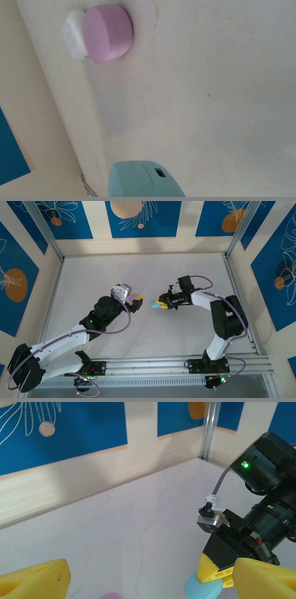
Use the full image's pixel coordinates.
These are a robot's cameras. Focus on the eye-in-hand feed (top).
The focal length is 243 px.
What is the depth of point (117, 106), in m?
0.280
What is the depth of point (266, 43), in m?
0.105
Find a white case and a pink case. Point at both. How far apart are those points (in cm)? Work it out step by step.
White case: pixel (73, 33), depth ~ 25.2 cm
Pink case: pixel (107, 33), depth ~ 17.7 cm
Gap across the image ~ 5.9 cm
Depth gap = 25.2 - 17.7 = 7.5 cm
Distance = sqrt(gap across the image**2 + depth gap**2) = sqrt(5.9**2 + 7.5**2) = 9.5 cm
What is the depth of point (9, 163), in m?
0.663
